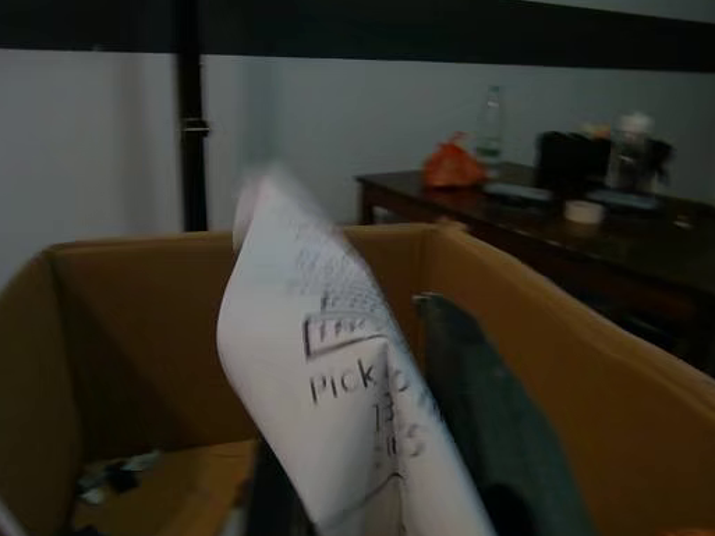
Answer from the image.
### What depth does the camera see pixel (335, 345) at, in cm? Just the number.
7.1

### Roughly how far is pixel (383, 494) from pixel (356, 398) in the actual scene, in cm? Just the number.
1.3

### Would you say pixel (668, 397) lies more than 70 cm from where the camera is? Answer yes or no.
No.

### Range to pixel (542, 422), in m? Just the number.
0.072

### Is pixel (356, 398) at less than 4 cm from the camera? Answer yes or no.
No.

